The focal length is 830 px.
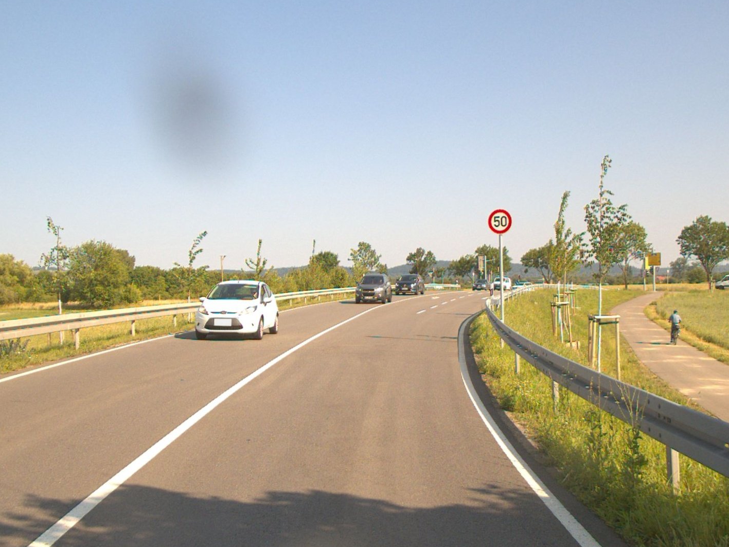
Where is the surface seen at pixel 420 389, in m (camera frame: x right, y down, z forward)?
(0.79, 1.57, 11.82)

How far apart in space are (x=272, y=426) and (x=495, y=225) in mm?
12803

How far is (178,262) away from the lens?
39241 mm

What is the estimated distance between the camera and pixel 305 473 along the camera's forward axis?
21.8 feet

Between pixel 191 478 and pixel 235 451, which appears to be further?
pixel 235 451

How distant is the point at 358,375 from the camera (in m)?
13.3

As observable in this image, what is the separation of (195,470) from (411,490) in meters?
1.76

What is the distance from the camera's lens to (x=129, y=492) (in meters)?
5.93

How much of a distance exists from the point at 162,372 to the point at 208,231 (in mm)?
27279

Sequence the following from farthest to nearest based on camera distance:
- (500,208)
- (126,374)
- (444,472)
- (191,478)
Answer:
(500,208) > (126,374) > (444,472) > (191,478)

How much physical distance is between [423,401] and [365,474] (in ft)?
13.3

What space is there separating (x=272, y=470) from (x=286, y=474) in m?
0.23

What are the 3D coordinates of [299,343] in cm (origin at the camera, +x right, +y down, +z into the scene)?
(-155, 158, 1966)

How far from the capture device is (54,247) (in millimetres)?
24006

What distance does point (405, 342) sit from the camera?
20227 millimetres

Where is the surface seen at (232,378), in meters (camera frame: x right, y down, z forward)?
(-2.03, 1.53, 12.67)

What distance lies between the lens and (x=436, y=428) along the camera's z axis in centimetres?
885

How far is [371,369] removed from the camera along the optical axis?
14055 millimetres

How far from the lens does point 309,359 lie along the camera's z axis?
15.8 metres

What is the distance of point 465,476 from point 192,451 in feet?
8.01

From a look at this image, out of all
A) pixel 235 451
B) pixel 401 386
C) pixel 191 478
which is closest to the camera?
pixel 191 478

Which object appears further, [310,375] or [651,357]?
[651,357]
